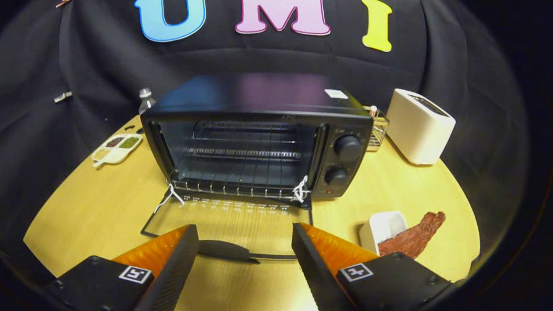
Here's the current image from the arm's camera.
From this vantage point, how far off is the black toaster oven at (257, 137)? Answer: Around 16.7in.
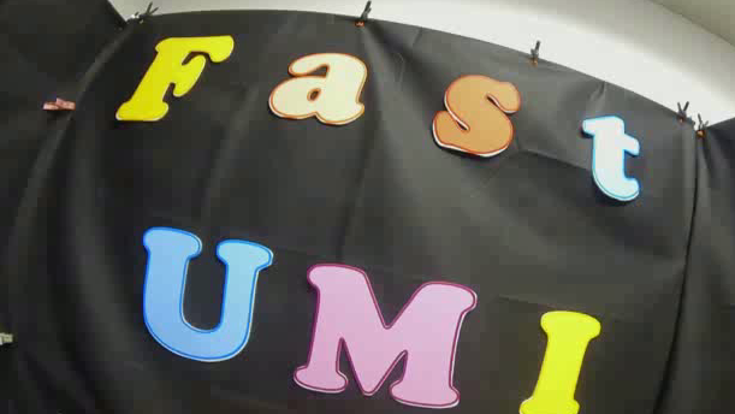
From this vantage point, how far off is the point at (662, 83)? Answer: Around 43.5in.
